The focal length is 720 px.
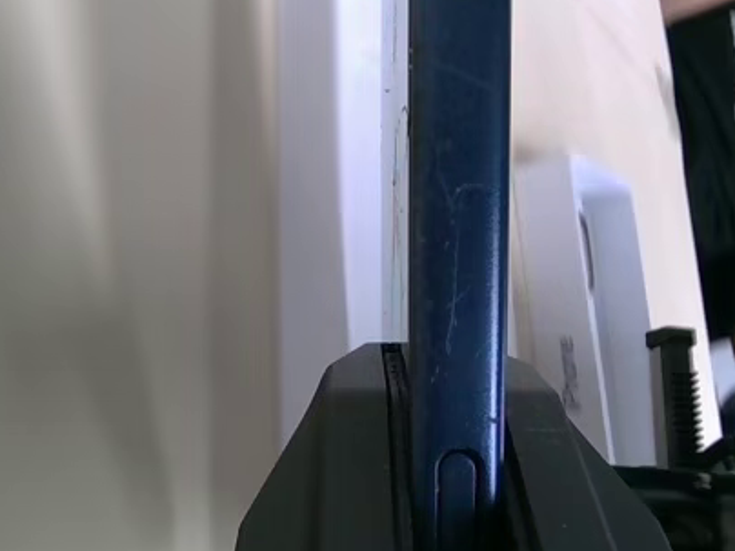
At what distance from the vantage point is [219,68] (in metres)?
0.160

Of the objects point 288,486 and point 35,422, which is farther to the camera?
point 35,422

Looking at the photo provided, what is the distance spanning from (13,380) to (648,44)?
22.75 inches

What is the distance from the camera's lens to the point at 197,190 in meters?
0.149

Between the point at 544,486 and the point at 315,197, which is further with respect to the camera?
the point at 315,197

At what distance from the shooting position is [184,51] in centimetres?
15.3

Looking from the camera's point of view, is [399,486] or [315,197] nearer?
[399,486]

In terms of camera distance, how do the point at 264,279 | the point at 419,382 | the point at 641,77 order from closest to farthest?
the point at 419,382
the point at 264,279
the point at 641,77

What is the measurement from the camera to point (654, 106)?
565mm

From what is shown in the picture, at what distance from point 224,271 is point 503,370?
9.6 centimetres

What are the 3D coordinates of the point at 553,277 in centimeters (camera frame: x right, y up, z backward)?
(7.4, -0.1, -29.0)

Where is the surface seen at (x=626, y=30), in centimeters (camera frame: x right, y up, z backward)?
(18.0, 17.1, -50.8)

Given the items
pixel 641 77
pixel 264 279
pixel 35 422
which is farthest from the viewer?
pixel 641 77

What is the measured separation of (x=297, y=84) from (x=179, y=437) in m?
0.092

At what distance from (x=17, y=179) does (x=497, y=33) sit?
0.084 meters

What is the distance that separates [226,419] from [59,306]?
1.66 inches

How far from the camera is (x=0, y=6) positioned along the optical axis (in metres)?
0.119

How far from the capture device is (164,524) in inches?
5.01

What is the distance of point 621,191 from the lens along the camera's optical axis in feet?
1.166

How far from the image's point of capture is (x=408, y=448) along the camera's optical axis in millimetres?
67

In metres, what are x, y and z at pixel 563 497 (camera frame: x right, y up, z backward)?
(0.018, -0.021, -0.066)

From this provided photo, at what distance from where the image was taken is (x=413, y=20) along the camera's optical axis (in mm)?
68
